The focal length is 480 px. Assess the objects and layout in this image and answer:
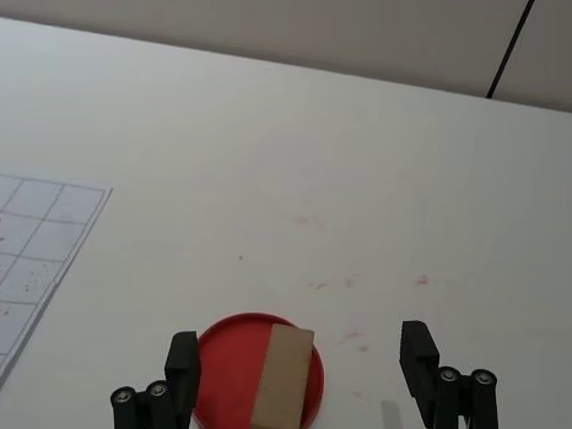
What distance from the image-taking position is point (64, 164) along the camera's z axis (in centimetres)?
31.1

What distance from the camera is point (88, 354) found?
0.734 ft

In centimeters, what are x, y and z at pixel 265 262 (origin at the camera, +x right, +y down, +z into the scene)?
(-1.1, 2.7, 27.3)

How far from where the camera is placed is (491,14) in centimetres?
38.7

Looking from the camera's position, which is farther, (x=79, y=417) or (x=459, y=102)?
(x=459, y=102)

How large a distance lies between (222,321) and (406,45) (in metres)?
0.301

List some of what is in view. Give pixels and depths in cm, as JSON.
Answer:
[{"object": "tan stamp", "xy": [279, 383], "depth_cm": 18.5}, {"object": "white table", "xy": [387, 231], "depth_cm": 30.2}]

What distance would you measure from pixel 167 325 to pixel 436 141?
0.246 m

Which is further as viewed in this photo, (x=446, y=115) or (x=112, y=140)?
(x=446, y=115)

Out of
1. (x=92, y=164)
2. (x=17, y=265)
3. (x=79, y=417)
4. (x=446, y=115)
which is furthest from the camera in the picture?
(x=446, y=115)

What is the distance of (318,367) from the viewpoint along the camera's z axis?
22.8 centimetres

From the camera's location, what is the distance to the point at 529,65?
0.412m

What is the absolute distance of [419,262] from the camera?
286 mm

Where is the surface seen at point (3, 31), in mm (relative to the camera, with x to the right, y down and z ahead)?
(-243, -158, 413)

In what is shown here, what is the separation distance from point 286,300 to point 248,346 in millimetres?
37

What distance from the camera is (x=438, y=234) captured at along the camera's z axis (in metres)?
0.304

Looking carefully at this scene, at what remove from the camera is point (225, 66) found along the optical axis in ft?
1.342

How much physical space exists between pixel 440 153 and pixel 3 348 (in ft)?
0.994
